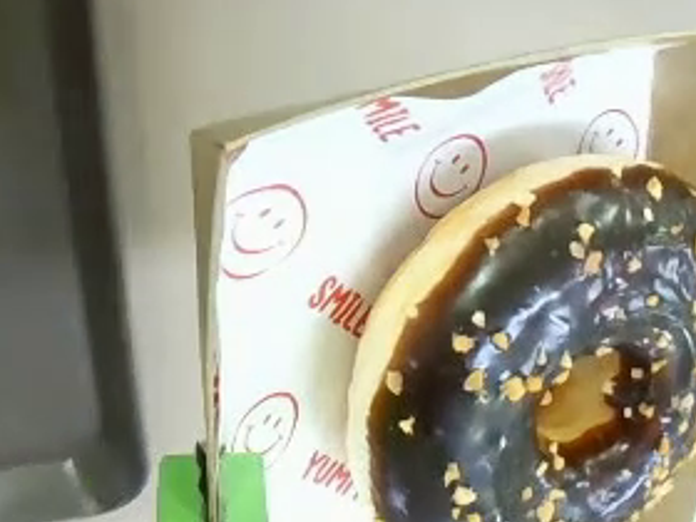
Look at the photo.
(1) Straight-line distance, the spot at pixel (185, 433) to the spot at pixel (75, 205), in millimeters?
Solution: 136 mm
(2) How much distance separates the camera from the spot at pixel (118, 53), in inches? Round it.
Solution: 13 in
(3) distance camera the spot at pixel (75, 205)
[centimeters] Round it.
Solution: 35 cm
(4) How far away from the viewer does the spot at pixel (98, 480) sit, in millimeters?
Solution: 408 mm
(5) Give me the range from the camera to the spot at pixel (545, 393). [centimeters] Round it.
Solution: 16 cm
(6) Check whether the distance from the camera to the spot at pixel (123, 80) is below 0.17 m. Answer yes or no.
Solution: no
